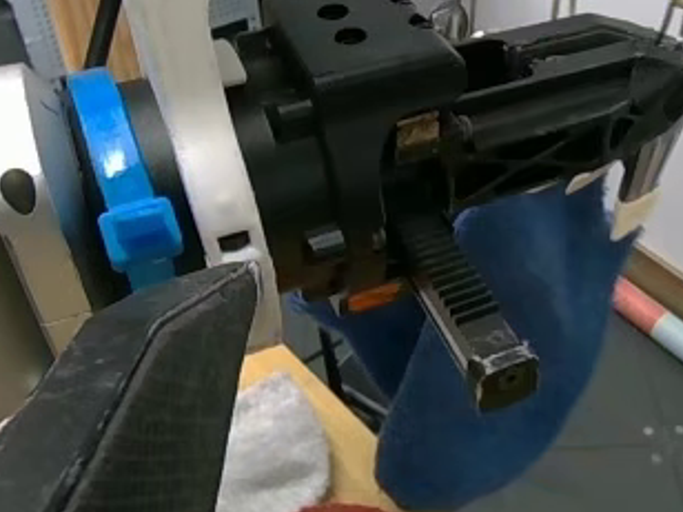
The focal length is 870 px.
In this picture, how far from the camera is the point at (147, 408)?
7.7 cm

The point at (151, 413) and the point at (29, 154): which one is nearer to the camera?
The point at (151, 413)

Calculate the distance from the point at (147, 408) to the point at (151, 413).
0.1 cm

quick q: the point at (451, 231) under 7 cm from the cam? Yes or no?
No

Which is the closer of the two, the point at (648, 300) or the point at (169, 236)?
The point at (169, 236)

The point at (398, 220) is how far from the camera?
17.8 cm

